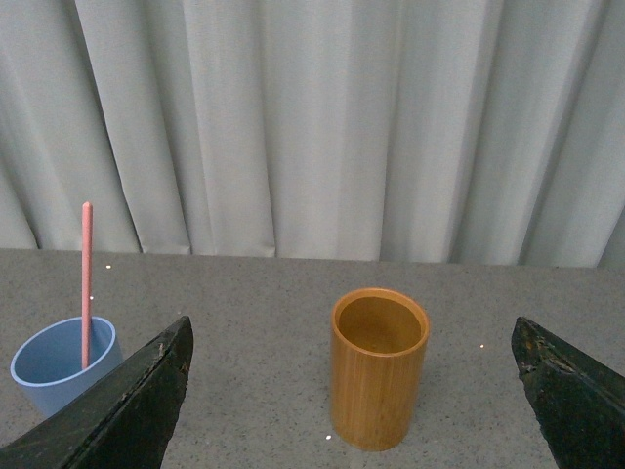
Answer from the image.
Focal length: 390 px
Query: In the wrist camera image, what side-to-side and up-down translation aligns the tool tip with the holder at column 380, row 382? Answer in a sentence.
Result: Jog 4.6 centimeters right and 18.7 centimeters down.
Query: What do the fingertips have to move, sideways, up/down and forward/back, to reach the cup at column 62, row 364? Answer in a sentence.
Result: Head 24.0 centimeters left, 20.9 centimeters down and 17.3 centimeters forward.
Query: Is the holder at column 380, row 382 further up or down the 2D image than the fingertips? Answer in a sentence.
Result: In the 2D image, the holder at column 380, row 382 appears further down.
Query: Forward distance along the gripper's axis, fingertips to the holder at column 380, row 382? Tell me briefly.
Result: Approximately 13.8 centimeters.
